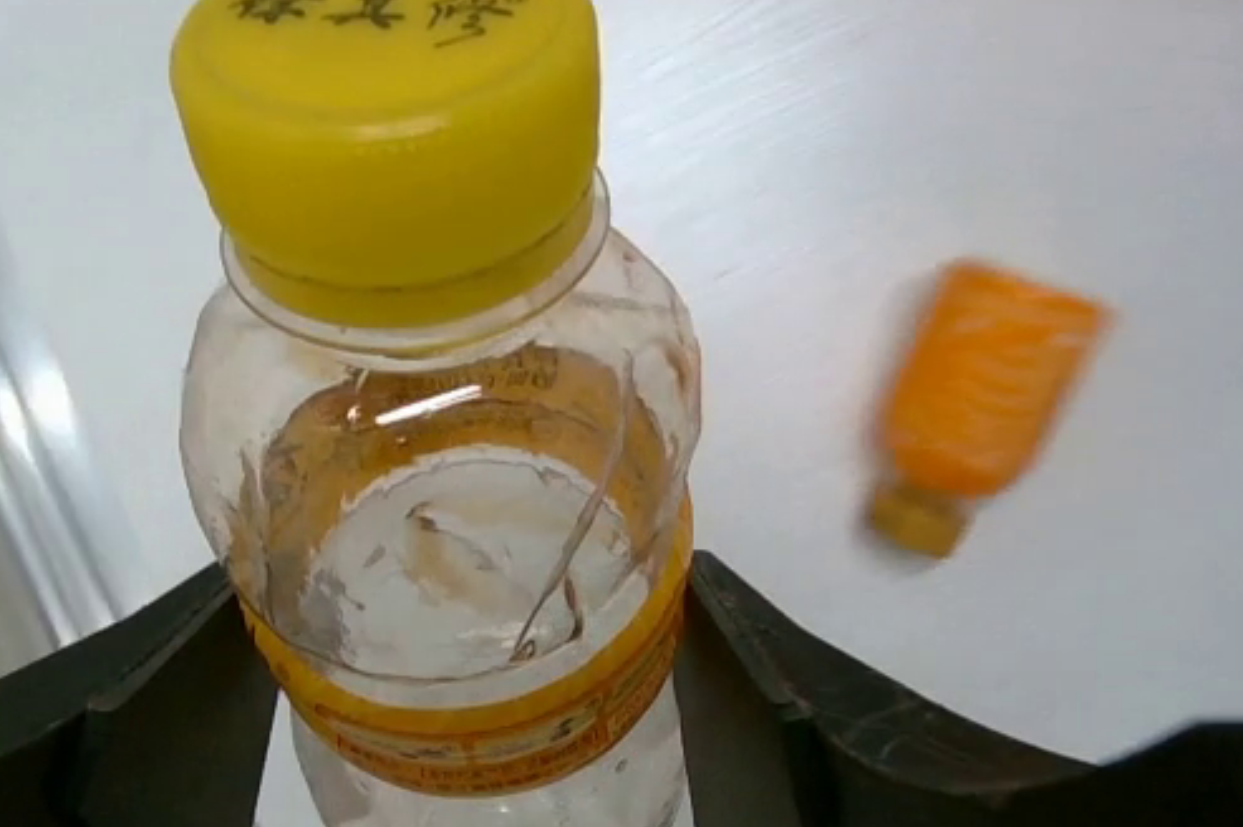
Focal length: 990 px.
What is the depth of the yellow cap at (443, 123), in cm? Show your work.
True span ≈ 3.1 cm
Edge pixels: (187, 135), (595, 117)
Apparent span = √((595 − 187)² + (135 − 117)²) = 408 px
Distance = focal length × true span ÷ apparent span = 990 × 3.1 ÷ 408 = 7.5 cm
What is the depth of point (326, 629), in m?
0.098
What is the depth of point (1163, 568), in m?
0.431
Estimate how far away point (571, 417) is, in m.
0.092
